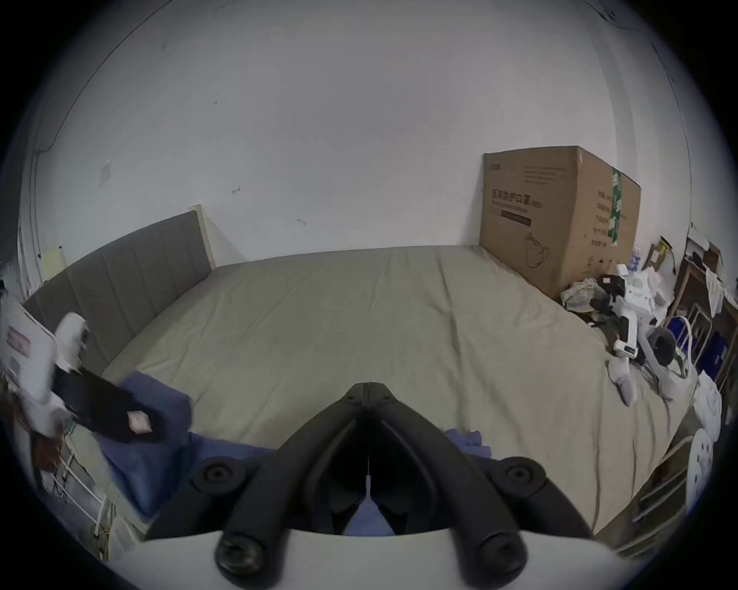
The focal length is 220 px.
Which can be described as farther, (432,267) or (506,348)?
(432,267)

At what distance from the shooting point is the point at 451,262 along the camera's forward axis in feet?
2.721

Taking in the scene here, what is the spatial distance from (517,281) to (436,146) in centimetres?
70.9

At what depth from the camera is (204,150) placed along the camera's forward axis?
767 mm

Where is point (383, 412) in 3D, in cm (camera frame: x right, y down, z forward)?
(0.6, 4.7, 8.0)

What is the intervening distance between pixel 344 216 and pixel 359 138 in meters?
0.381

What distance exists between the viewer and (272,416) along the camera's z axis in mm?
298

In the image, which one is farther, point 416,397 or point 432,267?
point 432,267

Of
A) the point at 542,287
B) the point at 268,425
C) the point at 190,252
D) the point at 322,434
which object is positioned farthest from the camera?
the point at 190,252

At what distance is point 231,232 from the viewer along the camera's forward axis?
1003 mm

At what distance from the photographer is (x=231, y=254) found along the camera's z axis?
105.9 centimetres

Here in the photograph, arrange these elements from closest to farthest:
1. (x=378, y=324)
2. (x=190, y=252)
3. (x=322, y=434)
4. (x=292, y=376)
(x=322, y=434) < (x=292, y=376) < (x=378, y=324) < (x=190, y=252)

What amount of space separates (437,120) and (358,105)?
0.376 metres

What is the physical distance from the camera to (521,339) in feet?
1.353

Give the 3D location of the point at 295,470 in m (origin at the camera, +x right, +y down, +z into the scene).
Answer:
(-0.021, 0.051, 0.047)

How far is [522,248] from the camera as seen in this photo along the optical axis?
70.6 centimetres

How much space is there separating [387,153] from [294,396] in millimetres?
1001

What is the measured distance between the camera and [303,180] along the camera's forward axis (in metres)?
0.908

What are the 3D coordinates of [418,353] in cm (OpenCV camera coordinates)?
(9.7, 11.4, 41.3)

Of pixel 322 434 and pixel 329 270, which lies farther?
pixel 329 270

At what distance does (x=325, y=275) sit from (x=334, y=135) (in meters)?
0.654

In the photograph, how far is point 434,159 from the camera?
0.876 metres

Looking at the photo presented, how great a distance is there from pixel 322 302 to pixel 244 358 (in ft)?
0.876
